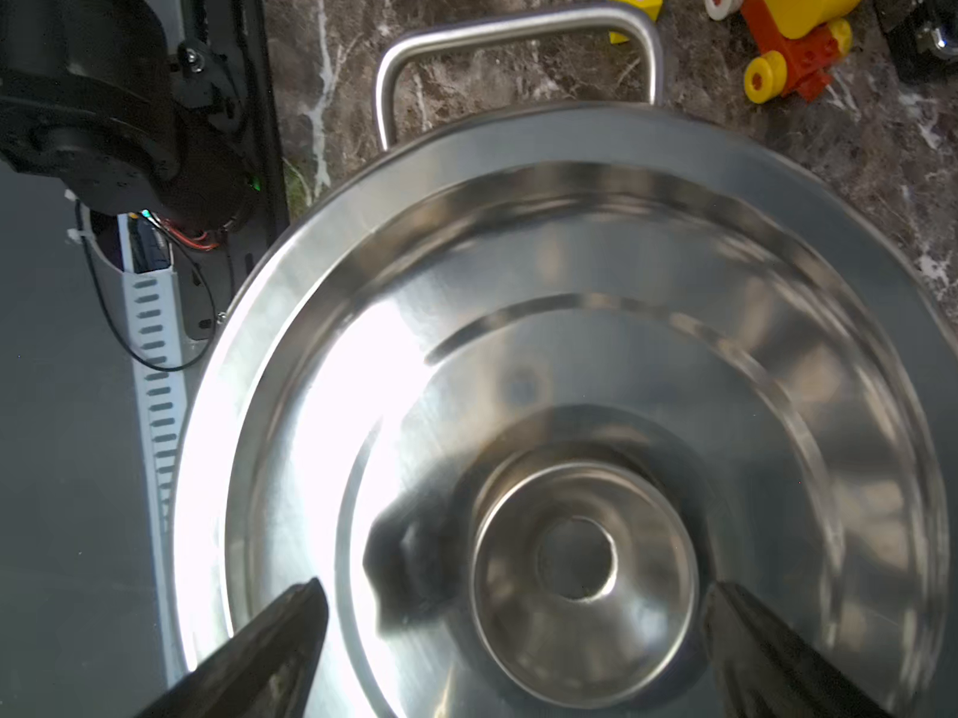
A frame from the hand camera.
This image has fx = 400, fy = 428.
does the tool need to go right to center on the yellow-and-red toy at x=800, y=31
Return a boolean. true
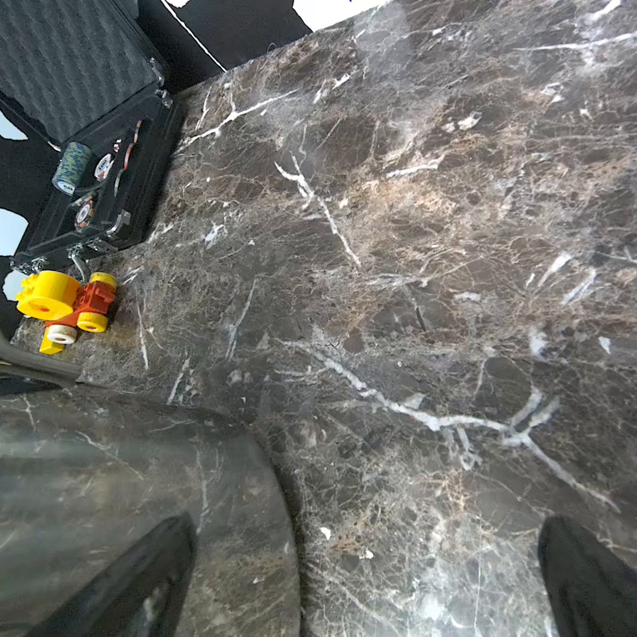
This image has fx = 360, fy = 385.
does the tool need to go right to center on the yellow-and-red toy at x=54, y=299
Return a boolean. false
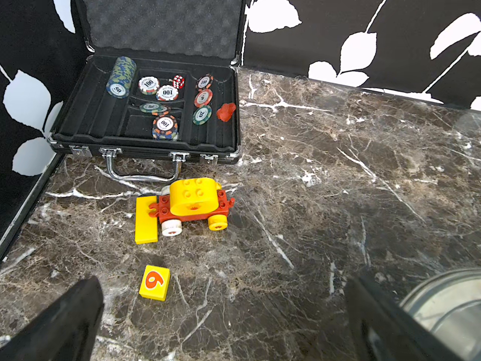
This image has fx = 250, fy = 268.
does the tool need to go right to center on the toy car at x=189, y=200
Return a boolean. false
